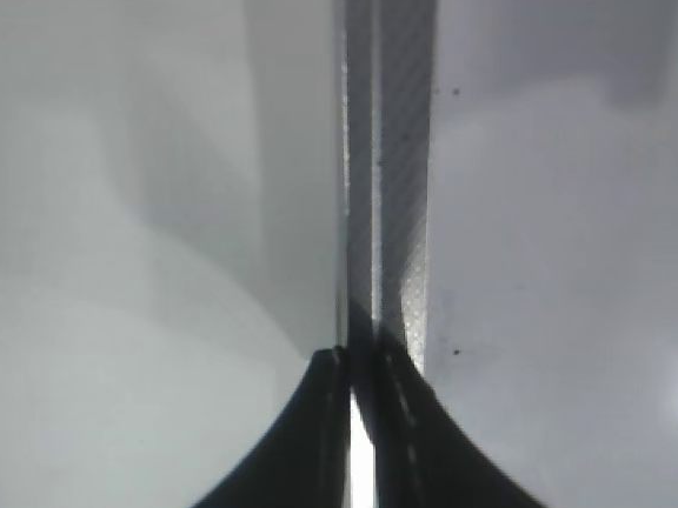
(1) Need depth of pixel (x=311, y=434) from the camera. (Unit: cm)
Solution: That's 8.5cm.
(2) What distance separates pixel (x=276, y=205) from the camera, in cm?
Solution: About 13.2cm.
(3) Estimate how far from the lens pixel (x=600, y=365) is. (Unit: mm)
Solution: Depth: 156mm.
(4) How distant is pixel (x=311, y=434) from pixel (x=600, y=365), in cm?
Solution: 10.2cm or so.
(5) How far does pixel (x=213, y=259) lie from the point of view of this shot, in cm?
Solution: It's 13.6cm away.
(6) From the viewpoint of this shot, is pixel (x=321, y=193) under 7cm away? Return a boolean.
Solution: False
